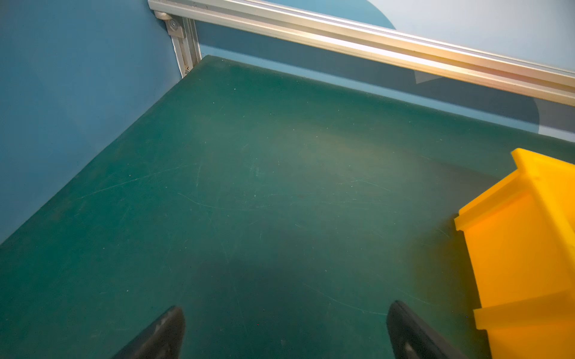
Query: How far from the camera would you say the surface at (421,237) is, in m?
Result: 0.206 m.
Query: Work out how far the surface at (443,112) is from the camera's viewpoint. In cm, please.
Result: It's roughly 35.2 cm from the lens.
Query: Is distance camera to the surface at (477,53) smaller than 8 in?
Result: no
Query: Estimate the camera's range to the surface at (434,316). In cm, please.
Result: 16.6 cm, roughly.
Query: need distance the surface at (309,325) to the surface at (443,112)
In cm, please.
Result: Estimated: 40.1 cm.
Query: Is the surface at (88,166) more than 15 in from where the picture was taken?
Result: no
